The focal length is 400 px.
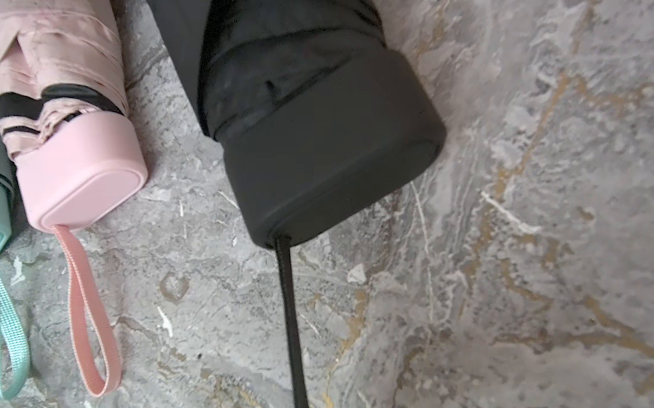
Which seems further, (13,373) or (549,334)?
(13,373)

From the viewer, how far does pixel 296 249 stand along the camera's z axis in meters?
0.14

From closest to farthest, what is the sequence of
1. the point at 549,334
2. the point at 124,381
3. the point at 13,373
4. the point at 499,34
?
the point at 549,334 < the point at 499,34 < the point at 124,381 < the point at 13,373

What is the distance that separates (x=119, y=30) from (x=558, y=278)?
0.20m

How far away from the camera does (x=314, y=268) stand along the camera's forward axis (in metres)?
0.13

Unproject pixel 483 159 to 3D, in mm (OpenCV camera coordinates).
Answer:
(44, -11, 120)

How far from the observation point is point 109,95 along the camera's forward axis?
16.5cm

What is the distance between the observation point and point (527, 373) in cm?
10.4

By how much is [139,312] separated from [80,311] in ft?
0.08

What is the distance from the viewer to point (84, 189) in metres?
0.15

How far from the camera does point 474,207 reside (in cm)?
11.8

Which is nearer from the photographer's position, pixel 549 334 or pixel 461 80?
pixel 549 334

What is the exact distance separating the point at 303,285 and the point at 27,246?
158mm

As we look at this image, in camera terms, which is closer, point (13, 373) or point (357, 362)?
point (357, 362)

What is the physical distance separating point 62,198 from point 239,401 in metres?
0.10

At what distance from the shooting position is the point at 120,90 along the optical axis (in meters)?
0.17

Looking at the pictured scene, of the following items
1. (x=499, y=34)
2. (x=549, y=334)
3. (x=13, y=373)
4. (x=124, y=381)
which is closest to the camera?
(x=549, y=334)

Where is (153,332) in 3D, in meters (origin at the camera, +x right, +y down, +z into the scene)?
(-0.071, 0.049, 0.156)

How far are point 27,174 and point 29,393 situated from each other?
10.2cm

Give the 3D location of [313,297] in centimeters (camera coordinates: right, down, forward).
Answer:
(-0.5, 3.0, 13.2)

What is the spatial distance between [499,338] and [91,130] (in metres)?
0.16

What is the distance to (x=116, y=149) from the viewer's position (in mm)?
156

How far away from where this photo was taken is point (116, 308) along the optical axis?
0.17 meters
